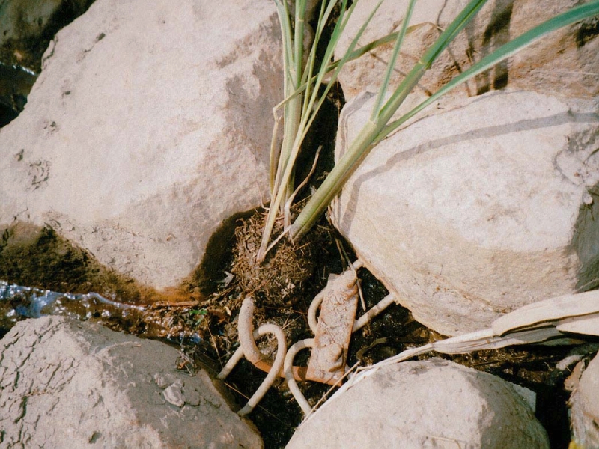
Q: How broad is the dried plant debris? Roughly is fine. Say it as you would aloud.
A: four inches
